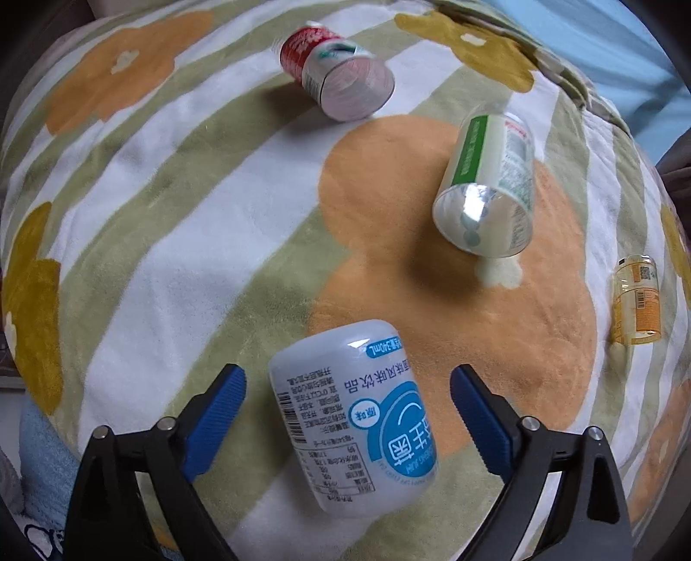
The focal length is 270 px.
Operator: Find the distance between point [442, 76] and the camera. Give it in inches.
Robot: Its depth is about 8.3 in.
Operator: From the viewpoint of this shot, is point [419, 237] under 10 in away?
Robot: Yes.
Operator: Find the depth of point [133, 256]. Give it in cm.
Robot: Approximately 13.6 cm.
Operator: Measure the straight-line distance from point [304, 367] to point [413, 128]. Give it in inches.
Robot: Looks like 7.8 in.
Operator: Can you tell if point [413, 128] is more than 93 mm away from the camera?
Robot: Yes.
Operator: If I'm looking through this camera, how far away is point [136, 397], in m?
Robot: I'd say 0.115 m.
